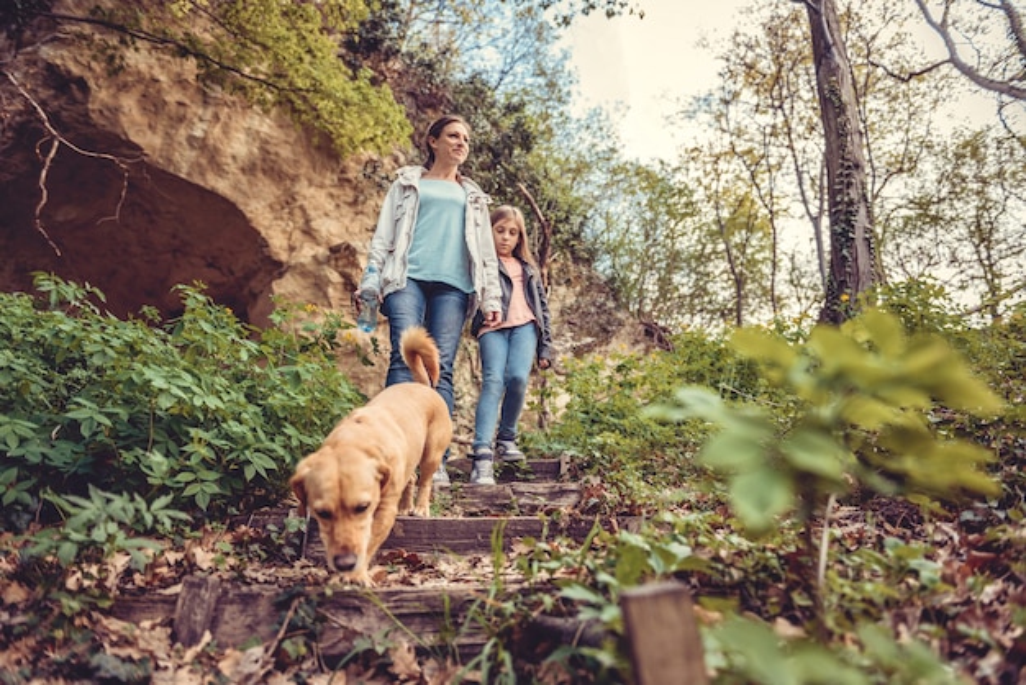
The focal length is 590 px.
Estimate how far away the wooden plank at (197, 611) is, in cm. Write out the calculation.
Opposite edges: (208, 576), (186, 647)
True size ~ 28.2 cm
Apparent size = sqrt((208 - 186)**2 + (647 - 576)**2) = 74 px
Depth = focal length * true size / apparent size = 590 * 28.2 / 74 = 224.8 cm
